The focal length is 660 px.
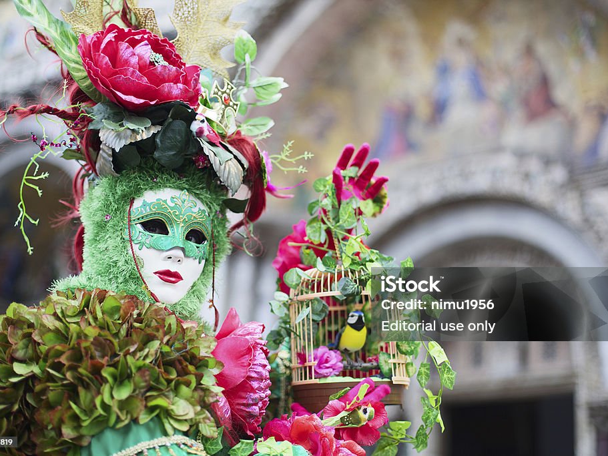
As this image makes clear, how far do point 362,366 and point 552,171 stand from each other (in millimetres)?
2932

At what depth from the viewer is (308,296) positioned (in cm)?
152

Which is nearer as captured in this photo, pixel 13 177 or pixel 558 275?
pixel 558 275

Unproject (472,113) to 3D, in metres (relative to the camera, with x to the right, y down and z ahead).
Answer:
(1.13, -0.76, 4.42)

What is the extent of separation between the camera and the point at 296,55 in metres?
4.21

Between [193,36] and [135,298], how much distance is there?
712mm

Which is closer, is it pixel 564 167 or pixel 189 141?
pixel 189 141

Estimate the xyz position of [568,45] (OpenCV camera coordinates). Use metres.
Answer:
(1.62, -1.12, 4.05)

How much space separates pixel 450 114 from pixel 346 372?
3.29 metres

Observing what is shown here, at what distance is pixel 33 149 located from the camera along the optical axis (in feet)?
14.4

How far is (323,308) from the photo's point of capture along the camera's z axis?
1516 mm

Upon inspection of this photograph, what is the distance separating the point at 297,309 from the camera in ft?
5.12

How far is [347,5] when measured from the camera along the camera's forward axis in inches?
166

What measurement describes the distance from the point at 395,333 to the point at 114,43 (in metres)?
0.86

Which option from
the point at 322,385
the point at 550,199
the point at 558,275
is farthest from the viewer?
the point at 550,199

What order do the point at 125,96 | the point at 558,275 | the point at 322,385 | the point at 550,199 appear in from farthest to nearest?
the point at 550,199, the point at 558,275, the point at 322,385, the point at 125,96

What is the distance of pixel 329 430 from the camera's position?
1246 mm

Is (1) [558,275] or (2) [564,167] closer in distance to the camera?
(1) [558,275]

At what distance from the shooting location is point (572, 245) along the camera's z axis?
3.88 meters

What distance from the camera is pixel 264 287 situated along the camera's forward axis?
4188 millimetres

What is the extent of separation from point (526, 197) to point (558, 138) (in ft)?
1.42

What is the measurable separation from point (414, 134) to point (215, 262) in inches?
132

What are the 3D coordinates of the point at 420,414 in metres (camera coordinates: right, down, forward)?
(0.76, 1.22, 4.34)
